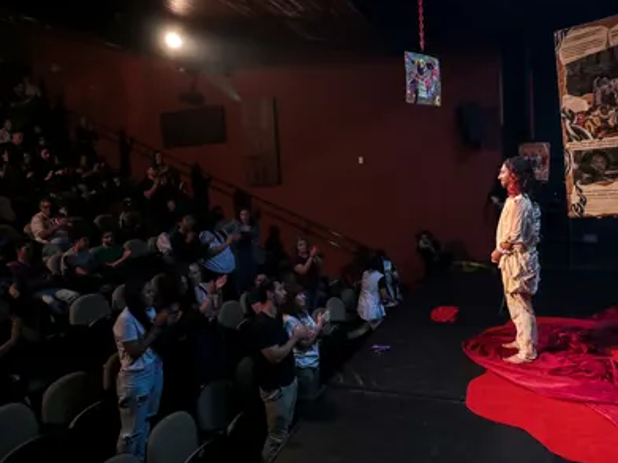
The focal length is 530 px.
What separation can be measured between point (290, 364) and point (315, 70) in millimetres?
6396

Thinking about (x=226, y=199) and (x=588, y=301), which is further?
(x=226, y=199)

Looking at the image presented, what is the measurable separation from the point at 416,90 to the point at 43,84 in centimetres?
876

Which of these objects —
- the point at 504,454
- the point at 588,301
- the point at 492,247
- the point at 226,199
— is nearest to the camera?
the point at 504,454

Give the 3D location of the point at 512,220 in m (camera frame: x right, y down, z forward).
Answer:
(1.56, -0.08, 3.91)

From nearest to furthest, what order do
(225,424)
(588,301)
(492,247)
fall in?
1. (225,424)
2. (588,301)
3. (492,247)

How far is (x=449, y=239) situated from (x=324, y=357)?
139 inches

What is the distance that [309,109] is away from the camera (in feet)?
31.7

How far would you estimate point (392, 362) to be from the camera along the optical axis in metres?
4.19

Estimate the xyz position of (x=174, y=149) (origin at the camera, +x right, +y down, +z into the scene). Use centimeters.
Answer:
(-259, -162, 1063)

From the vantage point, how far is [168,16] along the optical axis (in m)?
8.23

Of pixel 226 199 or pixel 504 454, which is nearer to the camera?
pixel 504 454

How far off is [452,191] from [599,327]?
4446 mm

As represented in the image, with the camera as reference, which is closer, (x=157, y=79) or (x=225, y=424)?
(x=225, y=424)

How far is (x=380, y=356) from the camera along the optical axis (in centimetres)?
437

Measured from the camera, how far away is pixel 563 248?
8.20 metres

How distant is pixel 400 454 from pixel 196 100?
8.80 metres

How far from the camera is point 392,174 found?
916 cm

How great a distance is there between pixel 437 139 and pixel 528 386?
5900 mm

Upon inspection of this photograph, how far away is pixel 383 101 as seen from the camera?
29.9 feet

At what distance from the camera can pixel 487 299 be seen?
6.15m

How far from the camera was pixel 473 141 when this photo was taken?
27.6 feet

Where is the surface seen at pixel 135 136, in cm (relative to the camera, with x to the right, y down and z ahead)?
(-339, -188, 1080)
